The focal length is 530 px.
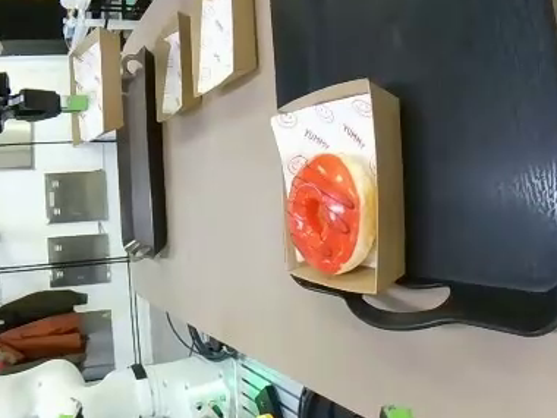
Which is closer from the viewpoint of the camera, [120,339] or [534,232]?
[534,232]

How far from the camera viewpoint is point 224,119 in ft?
2.189

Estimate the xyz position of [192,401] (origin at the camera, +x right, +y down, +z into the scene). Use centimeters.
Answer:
(-17.0, 38.6, 101.4)

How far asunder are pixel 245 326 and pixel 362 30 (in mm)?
383

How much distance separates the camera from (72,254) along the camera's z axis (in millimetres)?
4222

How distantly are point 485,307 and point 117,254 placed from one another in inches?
172.71

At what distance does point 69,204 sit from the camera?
423.2 cm

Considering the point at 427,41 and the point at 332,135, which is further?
the point at 332,135

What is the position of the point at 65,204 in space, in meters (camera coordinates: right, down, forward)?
(-1.778, -0.064, 4.217)

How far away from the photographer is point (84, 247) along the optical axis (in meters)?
4.268

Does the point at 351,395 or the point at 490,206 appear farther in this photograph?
the point at 351,395

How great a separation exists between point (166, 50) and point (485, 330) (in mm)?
718

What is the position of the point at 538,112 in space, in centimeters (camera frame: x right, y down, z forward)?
(14.5, -5.6, 27.0)

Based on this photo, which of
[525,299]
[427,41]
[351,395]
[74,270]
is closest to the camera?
[525,299]

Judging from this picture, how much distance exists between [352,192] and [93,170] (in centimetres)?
429.1

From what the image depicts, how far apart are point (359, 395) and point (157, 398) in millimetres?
686

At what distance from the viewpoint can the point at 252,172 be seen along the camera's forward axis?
605 mm

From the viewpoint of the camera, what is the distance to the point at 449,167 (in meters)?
0.334

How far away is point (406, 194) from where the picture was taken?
370 millimetres

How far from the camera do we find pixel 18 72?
4.110m

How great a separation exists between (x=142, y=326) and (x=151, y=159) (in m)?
3.833

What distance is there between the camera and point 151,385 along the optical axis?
1.002m

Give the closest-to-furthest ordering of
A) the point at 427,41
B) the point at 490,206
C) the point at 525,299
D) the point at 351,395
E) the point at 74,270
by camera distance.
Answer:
the point at 525,299
the point at 490,206
the point at 427,41
the point at 351,395
the point at 74,270
